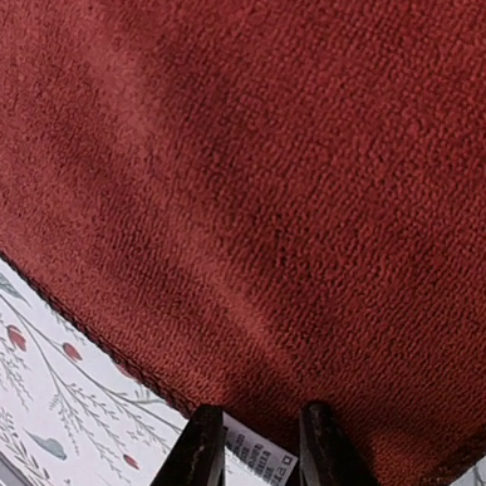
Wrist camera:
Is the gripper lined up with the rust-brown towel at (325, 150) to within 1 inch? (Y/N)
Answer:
N
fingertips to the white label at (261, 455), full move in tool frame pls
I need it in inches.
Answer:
The white label at (261, 455) is 0.0 inches left, 0.5 inches down and 0.1 inches back.
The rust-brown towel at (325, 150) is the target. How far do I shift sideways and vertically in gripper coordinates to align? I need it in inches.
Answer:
Aligning the claw with the rust-brown towel at (325, 150) in the gripper's own frame takes 0.4 inches right and 2.5 inches up.
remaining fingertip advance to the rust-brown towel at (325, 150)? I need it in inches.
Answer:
0.4 inches ahead.
